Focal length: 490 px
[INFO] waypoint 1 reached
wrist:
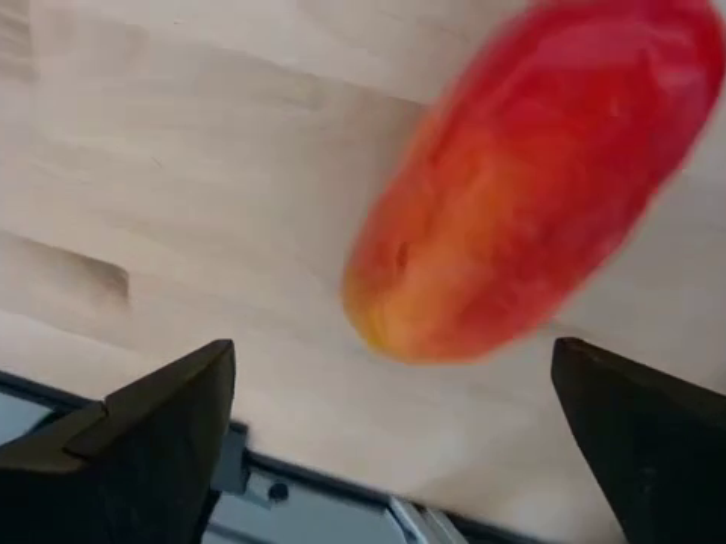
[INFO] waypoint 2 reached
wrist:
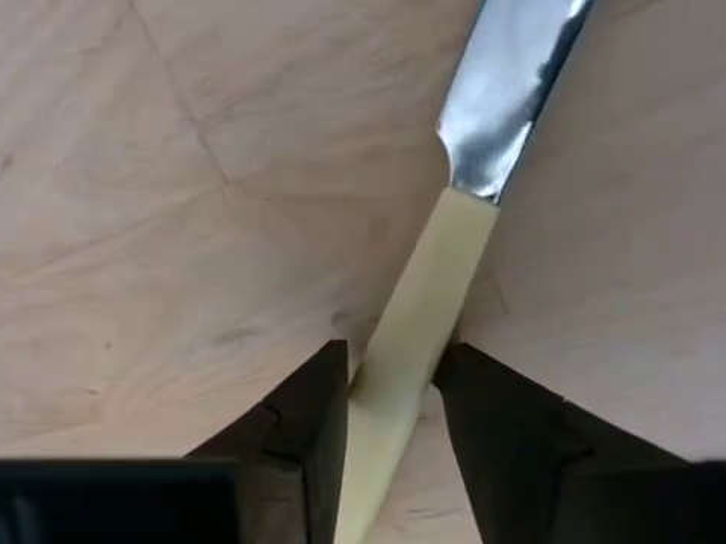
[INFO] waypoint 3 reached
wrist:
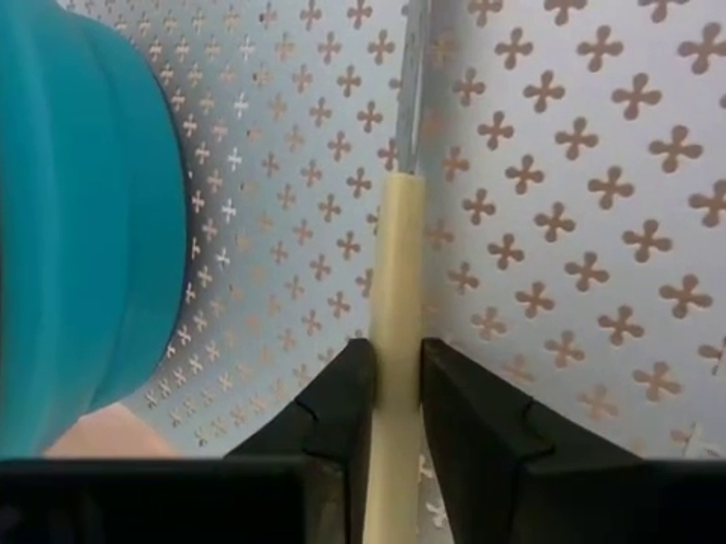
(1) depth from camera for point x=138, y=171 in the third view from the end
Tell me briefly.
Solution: About 0.178 m from the camera.
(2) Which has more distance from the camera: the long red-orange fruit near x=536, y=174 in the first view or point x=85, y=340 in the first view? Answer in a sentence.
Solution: That would be point x=85, y=340 in the first view.
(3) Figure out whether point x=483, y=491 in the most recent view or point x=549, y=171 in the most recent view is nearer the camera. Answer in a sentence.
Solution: It looks like point x=483, y=491 in the most recent view is nearer.
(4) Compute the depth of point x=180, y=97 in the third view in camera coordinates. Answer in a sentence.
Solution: That's 0.159 m.
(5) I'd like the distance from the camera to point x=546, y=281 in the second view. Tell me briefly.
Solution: About 0.103 m.
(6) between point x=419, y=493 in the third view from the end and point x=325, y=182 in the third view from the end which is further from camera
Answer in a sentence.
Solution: Point x=419, y=493 in the third view from the end is the more distant one.
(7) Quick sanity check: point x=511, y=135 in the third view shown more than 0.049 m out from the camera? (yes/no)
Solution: yes
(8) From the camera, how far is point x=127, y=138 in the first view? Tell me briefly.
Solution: 0.171 m or so.
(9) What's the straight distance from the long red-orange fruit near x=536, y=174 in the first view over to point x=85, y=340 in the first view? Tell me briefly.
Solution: 0.219 m or so.
